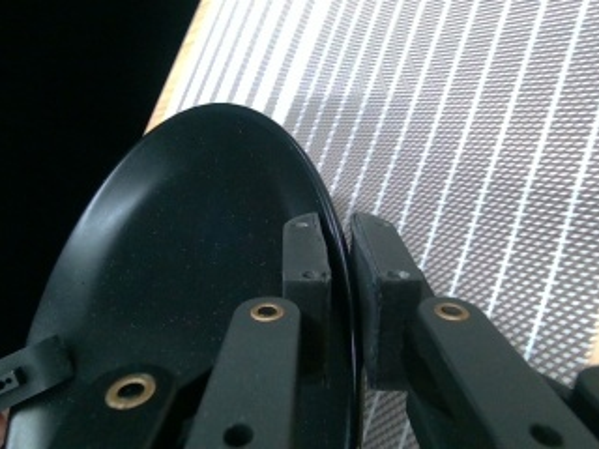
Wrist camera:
Quick one: depth of pixel <292, 186>?
approximately 5.3 inches
Okay, pixel <590, 90> versus pixel <156, 272>: which one's closer to the camera?
pixel <590, 90>
Pixel <386, 283> is how far from pixel <156, 272>?
approximately 6.0 inches
What is the distance between the camera and pixel <317, 418>?
approximately 3.5 inches
What's the distance from my viewpoint to pixel <309, 21>?
approximately 9.0 inches
What's farther from the viewpoint: pixel <508, 122> or pixel <386, 283>?
pixel <508, 122>
